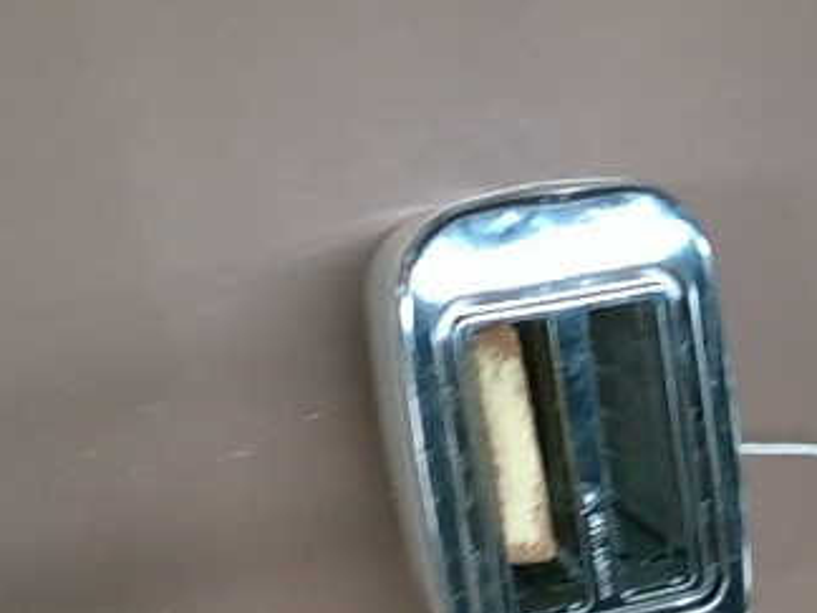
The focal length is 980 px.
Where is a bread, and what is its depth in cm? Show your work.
Pixel: (508, 440)
Opposite edges: (493, 329), (533, 561)
Apparent span = √((533 - 493)² + (561 - 329)²) = 235 px
True span ≈ 10.8 cm
Distance = focal length · true span / apparent span = 980 · 10.8 / 235 = 45.0 cm
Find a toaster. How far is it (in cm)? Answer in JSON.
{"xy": [571, 450], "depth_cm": 44.6}
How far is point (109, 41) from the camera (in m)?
0.547
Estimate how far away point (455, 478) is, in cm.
43.4
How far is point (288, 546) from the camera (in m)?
0.596
